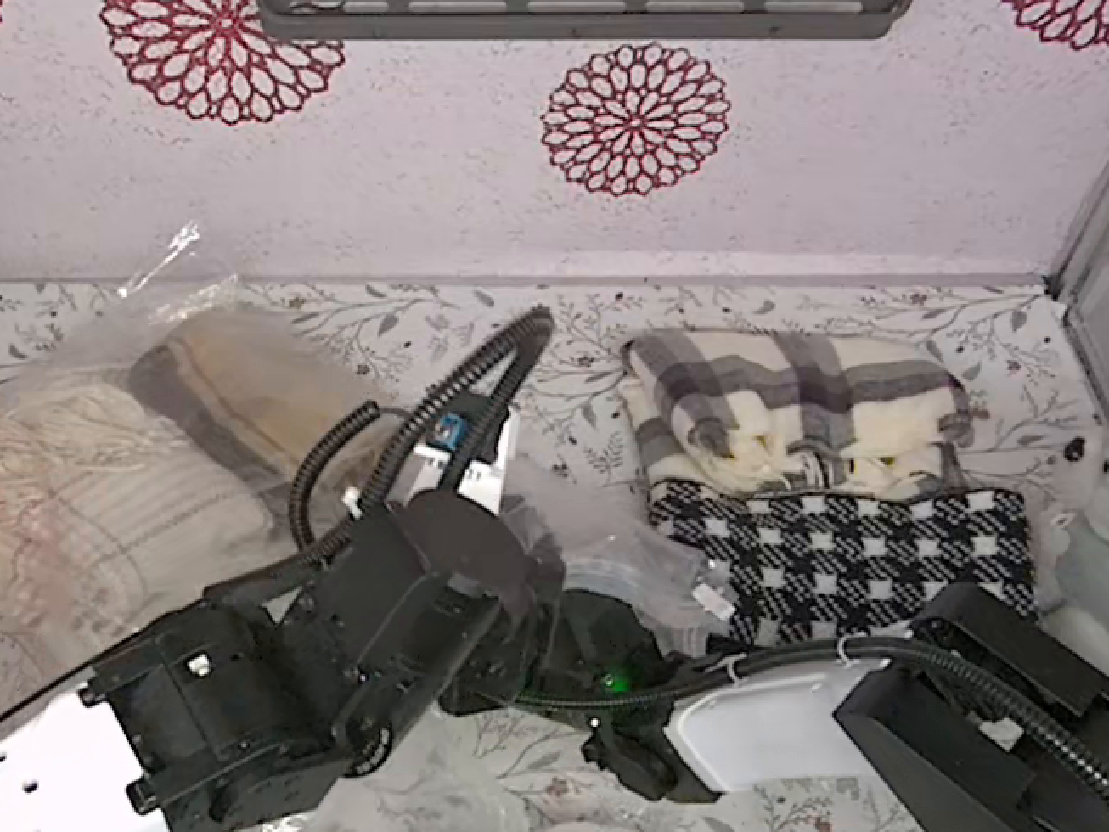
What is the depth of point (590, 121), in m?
1.15
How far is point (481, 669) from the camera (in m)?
0.61
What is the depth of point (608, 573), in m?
0.74
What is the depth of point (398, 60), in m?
1.10
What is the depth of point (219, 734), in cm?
46.6
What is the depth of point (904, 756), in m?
0.53
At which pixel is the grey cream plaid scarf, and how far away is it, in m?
(838, 415), 1.061 m
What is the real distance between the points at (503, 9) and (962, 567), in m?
0.55
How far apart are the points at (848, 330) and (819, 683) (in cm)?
67.2
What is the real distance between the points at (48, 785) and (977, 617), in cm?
39.7
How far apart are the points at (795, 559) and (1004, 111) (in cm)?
48.4
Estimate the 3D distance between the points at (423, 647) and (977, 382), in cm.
84.9
